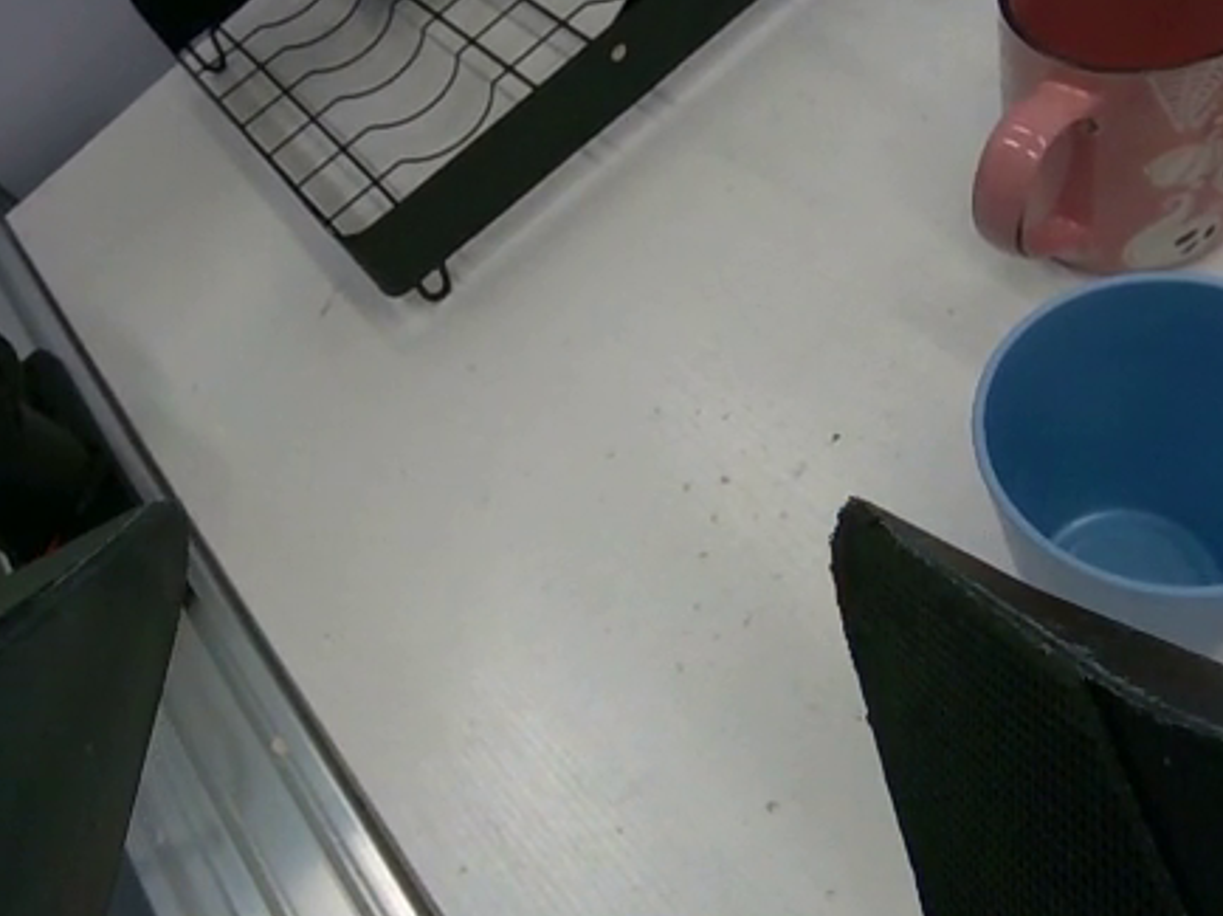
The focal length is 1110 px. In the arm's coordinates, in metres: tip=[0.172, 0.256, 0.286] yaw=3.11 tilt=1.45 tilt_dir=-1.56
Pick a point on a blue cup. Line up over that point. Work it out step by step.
Blue cup: pixel (1182, 438)
Going straight down, the gripper lands at: (821, 833)
Gap right in the image ~ 0.128 m
Gap up in the image ~ 0.092 m
Image right, in the arm's axes = (cos(yaw), sin(yaw)) = (cos(3.11), sin(3.11)) = (-1.000, 0.032)
Image up, in the arm's axes = (-sin(yaw), cos(yaw)) = (-0.032, -1.000)
Move = gap right * image right + gap up * image up = 0.128 * (-1.000, 0.032) + 0.092 * (-0.032, -1.000) = (-0.131, -0.088) m
Goal = tip + move = (0.172, 0.256) + (-0.131, -0.088) = (0.041, 0.168) m
Distance to move = sqrt((-0.131)**2 + (-0.088)**2) = 0.158 m
Lined up to begin with (within 0.02 m)? 0.158 >= 0.02, so no
